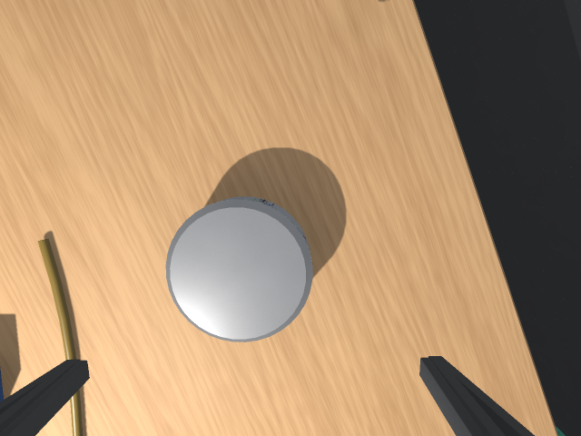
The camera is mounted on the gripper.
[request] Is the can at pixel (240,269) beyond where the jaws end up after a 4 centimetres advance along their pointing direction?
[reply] yes
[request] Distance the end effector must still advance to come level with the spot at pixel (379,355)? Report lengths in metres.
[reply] 0.130 metres more.
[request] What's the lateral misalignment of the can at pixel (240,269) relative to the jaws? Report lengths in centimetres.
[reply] Estimate: 2.0 centimetres to the left.
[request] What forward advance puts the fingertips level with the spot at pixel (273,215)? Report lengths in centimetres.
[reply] The spot at pixel (273,215): 10.1 centimetres.
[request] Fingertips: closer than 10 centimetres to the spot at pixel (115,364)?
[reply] no
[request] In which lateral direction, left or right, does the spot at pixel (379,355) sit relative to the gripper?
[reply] The answer is right.
